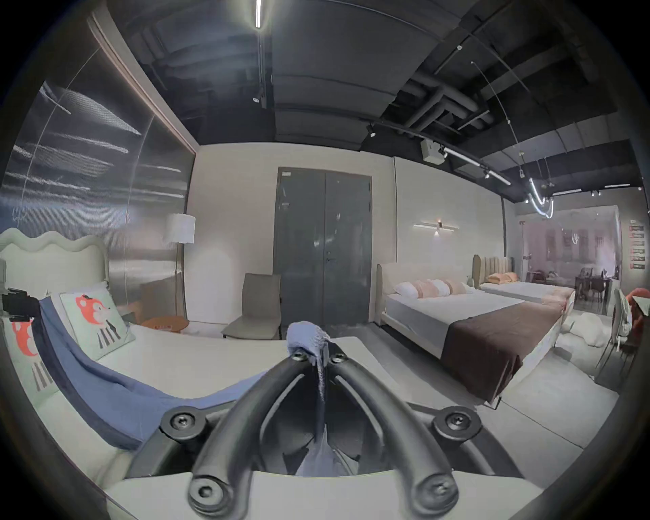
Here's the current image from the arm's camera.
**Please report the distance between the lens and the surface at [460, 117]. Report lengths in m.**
Around 2.278 m.

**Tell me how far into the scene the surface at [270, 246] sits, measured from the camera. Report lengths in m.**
The surface at [270, 246] sits about 2.600 m away.

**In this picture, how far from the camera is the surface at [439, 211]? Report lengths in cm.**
308.6 cm from the camera.

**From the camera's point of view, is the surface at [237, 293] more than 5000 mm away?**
No

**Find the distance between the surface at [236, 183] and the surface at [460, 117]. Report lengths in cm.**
It comes to 405.6 cm.

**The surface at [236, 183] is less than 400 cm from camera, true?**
Yes

